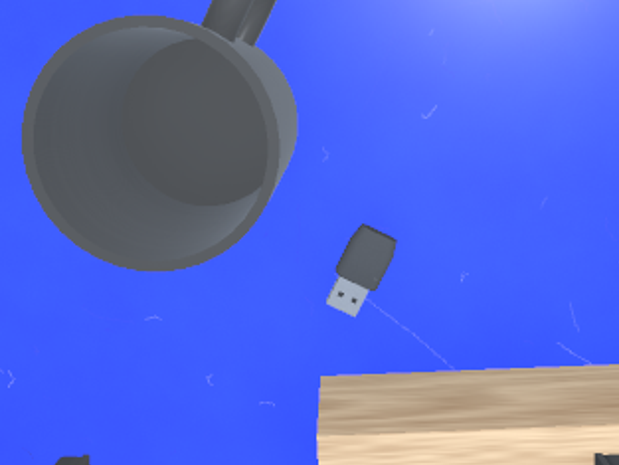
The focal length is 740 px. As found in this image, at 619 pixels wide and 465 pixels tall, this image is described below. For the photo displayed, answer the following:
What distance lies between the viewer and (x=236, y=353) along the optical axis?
0.284 meters

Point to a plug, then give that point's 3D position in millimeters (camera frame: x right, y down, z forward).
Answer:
[360,268], at (19, 13, 266)

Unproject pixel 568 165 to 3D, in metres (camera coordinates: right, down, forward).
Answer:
(0.094, -0.024, 0.263)

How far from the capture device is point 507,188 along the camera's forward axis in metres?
0.266

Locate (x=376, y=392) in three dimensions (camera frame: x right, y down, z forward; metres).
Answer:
(0.024, 0.057, 0.267)

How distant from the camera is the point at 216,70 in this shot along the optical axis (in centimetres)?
25.7

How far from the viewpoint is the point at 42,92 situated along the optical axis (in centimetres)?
18.5

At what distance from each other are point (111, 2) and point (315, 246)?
11.2 cm

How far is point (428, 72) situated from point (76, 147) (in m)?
0.121

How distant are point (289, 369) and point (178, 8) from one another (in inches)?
5.45

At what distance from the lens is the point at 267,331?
28.1 cm

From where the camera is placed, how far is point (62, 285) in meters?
0.281

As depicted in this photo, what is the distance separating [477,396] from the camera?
0.259 metres

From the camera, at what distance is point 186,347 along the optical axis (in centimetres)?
28.4

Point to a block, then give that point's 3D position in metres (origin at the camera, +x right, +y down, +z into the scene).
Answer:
[534,458], at (0.072, 0.072, 0.238)

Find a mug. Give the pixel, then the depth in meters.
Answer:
(167,123), 0.262 meters

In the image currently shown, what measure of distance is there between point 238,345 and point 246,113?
8.8 centimetres
